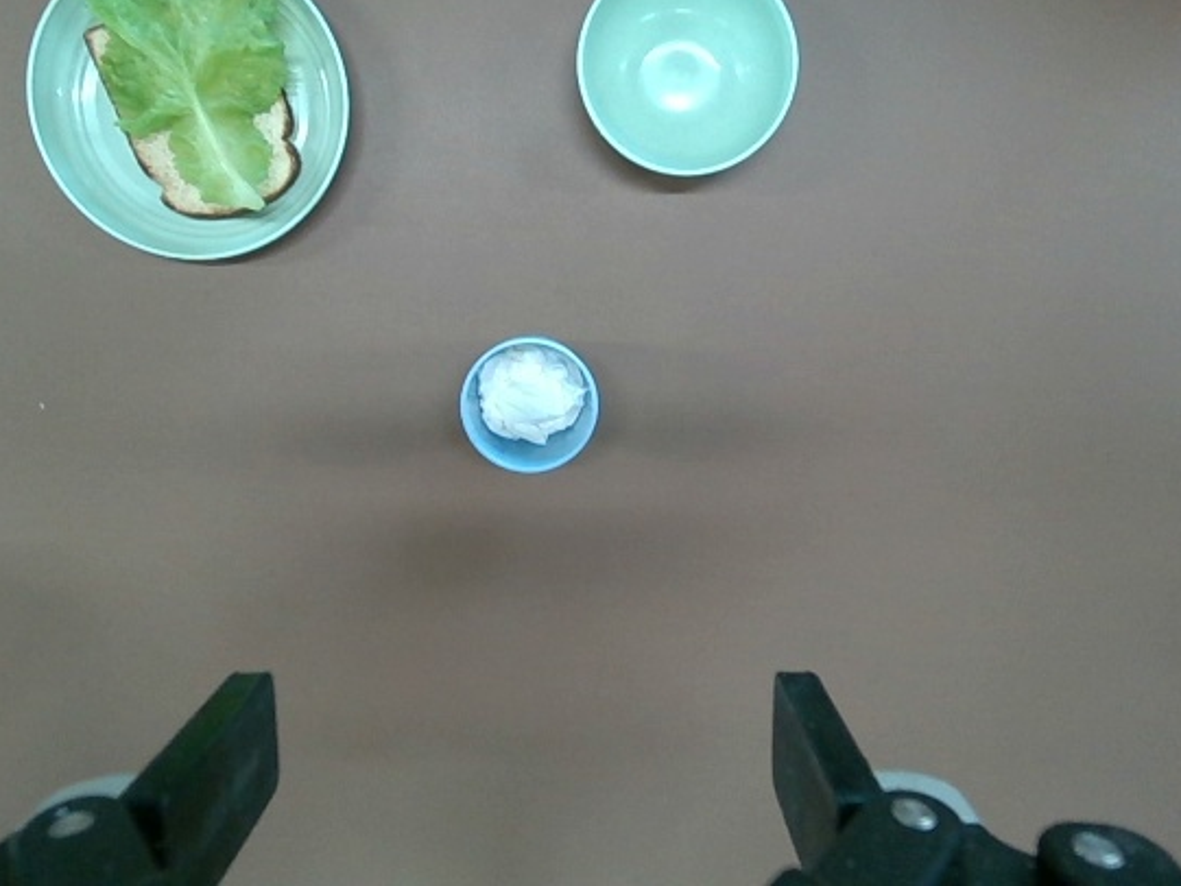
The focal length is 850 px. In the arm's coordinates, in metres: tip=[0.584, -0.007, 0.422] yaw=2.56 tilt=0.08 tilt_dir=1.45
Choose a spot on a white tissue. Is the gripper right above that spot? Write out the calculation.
White tissue: at (533, 389)
Spot straight below the gripper: (542, 378)
Offset right in the picture ≈ -0.006 m
Offset up in the picture ≈ -0.006 m
Picture right, in the arm's axes = (cos(yaw), sin(yaw)) = (cos(2.56), sin(2.56)) = (-0.836, 0.549)
Picture up, in the arm's axes = (-sin(yaw), cos(yaw)) = (-0.549, -0.836)
Move = offset right × picture right + offset up × picture up = -0.006 × (-0.836, 0.549) + (-0.006) × (-0.549, -0.836) = (0.008, 0.002) m
Goal = tip + move = (0.584, -0.007) + (0.008, 0.002) = (0.592, -0.005) m
Distance to move = √(0.008² + 0.002²) = 0.008 m
Lined up (within 0.02 m)? 0.008 < 0.02, so yes
